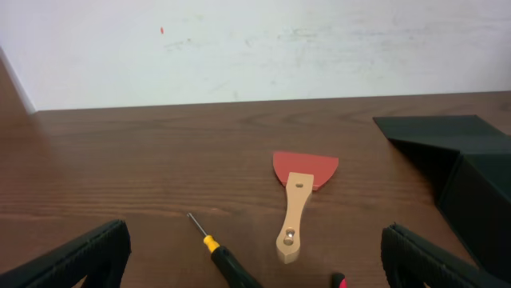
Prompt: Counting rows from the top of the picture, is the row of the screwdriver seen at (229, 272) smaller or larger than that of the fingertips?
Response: larger

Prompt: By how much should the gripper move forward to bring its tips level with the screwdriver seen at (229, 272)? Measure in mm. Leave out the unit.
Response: 95

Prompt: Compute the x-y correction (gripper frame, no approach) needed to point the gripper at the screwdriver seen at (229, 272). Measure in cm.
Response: left 2.6 and down 14.2

